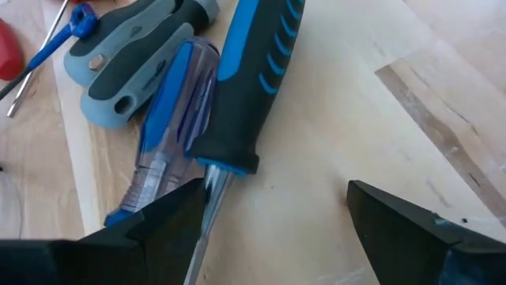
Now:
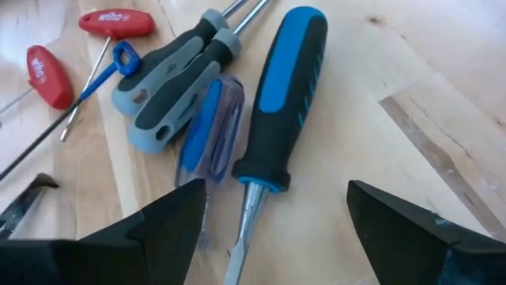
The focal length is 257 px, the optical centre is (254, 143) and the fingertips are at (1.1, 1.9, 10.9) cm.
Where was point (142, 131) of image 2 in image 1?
[97, 102]
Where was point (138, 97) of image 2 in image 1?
[99, 65]
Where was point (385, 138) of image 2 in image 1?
[381, 113]
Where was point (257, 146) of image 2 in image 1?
[220, 122]
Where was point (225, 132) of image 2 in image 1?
[196, 103]
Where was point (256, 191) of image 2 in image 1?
[218, 175]
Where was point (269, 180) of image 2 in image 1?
[231, 164]
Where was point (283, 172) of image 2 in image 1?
[249, 153]
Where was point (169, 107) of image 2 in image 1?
[130, 74]
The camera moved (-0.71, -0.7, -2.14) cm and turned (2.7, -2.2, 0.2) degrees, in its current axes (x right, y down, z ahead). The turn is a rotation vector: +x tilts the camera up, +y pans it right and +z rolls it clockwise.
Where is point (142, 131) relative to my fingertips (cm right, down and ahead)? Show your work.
Same point in image 1: (97, 102)
Lens distortion: small
Without the rotation = (97, 102) rotated by (-2.7, 2.2, -0.2) degrees = (111, 116)
Disparity in x = 111 - 142 = -31 px
Pixels from centre = 111 - 254 = -143 px
Depth = (focal length * move right - pixels from centre * move ahead) / disparity = (257 * (-0.71) - (-143) * (-2.14)) / (-31) = (-182.47 - 306.02) / (-31) = -488.49 / (-31) = 15.8 cm
Right of the camera = (x - centre x) * depth / focal length = (142 - 254) * 15.8 / 257 = -6.9 cm
Down from the camera = (y - centre y) * depth / focal length = (131 - 143) * 15.8 / 257 = -0.7 cm
From the fingertips = (right, down, depth) - fingertips = (-6.9, -0.7, 15.8) - (1.1, 1.9, 10.9) = (-8.0, -2.6, 4.9) cm
Would closing now pinch that exact spot? no
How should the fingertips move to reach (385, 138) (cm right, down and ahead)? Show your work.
Same point in image 1: (381, 113)
Lens distortion: small
Without the rotation = (381, 113) rotated by (-2.7, 2.2, -0.2) degrees = (393, 124)
Disparity in y = 124 - 138 = -14 px
Pixels from centre = 124 - 143 = -19 px
Depth = (focal length * move down - pixels from centre * move ahead) / disparity = (257 * (-0.7) - (-19) * (-2.14)) / (-14) = (-179.9 - 40.66) / (-14) = -220.56 / (-14) = 15.8 cm
Right of the camera = (x - centre x) * depth / focal length = (385 - 254) * 15.8 / 257 = 8.1 cm
Down from the camera = (y - centre y) * depth / focal length = (138 - 143) * 15.8 / 257 = -0.3 cm
From the fingertips = (right, down, depth) - fingertips = (8.1, -0.3, 15.8) - (1.1, 1.9, 10.9) = (7.0, -2.2, 4.9) cm
Would closing now pinch that exact spot? no
